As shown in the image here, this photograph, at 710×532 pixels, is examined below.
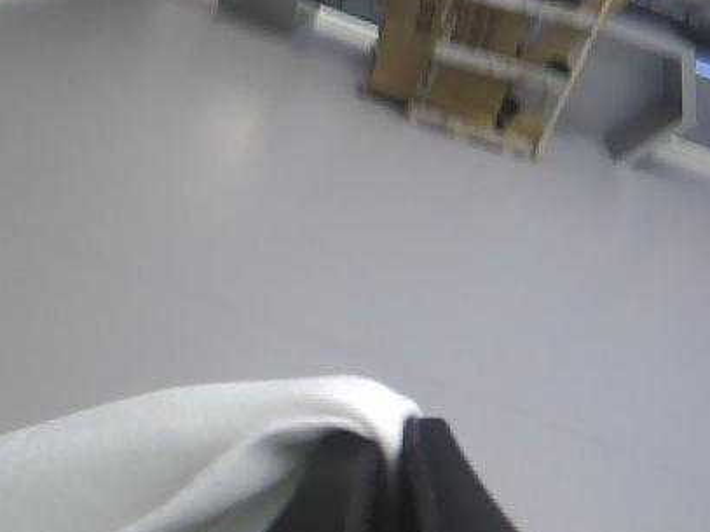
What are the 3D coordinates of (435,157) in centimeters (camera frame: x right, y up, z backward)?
(40.0, 54.0, -427.1)

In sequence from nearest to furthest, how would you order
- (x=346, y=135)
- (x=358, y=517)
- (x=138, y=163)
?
(x=358, y=517) → (x=138, y=163) → (x=346, y=135)

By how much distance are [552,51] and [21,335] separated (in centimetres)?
324.7

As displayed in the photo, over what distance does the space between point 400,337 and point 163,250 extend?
0.784 metres

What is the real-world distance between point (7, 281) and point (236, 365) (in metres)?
0.634

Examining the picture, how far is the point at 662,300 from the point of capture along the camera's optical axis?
364.8 centimetres

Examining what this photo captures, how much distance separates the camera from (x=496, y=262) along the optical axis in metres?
3.436

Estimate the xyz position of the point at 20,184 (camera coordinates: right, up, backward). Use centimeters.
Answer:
(-105.3, 25.9, -274.9)

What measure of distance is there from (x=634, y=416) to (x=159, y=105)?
229.1 centimetres

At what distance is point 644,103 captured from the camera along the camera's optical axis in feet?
17.098

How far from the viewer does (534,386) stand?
2716mm

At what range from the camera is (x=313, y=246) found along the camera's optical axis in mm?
3031

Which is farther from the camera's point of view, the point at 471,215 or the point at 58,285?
the point at 471,215

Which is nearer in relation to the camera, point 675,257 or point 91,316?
point 91,316

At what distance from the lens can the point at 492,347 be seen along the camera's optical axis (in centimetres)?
283.0

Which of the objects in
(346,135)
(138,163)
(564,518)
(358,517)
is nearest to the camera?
(358,517)

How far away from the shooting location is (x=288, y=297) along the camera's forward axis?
2678 millimetres

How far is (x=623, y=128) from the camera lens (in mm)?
5265

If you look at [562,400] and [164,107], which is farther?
[164,107]

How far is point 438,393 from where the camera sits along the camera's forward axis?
249.5 centimetres

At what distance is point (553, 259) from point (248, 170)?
134.1cm

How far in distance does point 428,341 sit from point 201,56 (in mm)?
2426

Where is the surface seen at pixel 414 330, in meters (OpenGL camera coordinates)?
(0.190, -0.207, -2.756)
